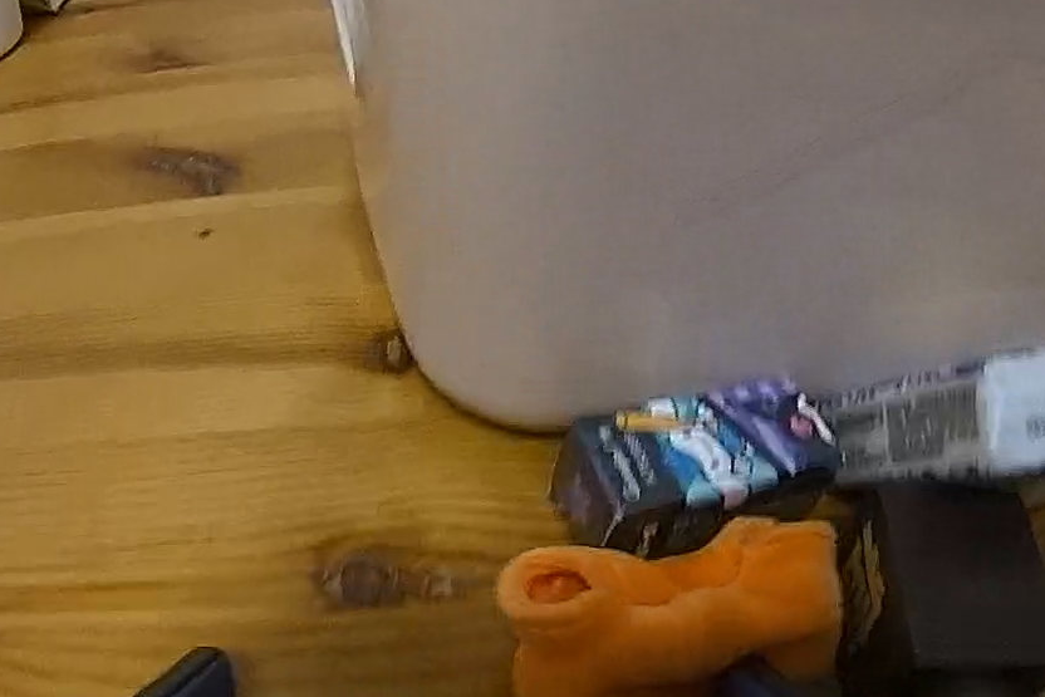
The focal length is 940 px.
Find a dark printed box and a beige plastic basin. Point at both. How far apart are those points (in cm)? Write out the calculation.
Dark printed box: pixel (649, 480), depth ~ 16.7 cm
Beige plastic basin: pixel (726, 78), depth ~ 12.9 cm
Difference across the image ~ 6.1 cm
Depth difference = 16.7 - 12.9 = 3.8 cm
Straight-line distance = sqrt(difference across the image**2 + depth difference**2) = sqrt(6.1**2 + 3.8**2) = 7.2 cm
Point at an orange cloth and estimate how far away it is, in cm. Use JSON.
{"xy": [621, 651], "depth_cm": 13.4}
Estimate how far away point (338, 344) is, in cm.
22.1
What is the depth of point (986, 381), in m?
0.14
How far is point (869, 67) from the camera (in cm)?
12.9
